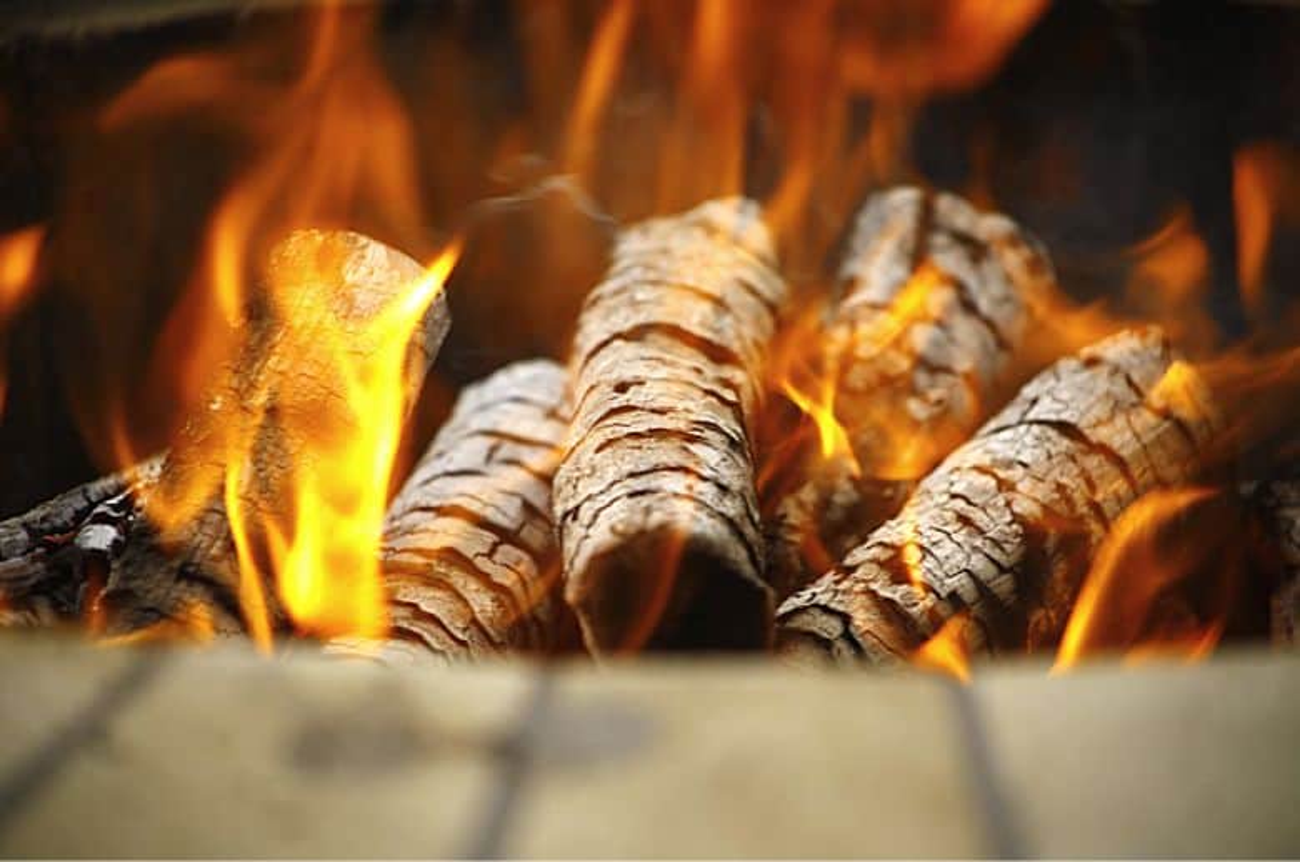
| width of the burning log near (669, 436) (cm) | 7.2 |
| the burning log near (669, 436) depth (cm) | 101.1 |
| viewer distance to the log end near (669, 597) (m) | 0.931 |
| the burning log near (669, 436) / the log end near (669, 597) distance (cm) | 10.0 |
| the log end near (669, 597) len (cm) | 7.6 |
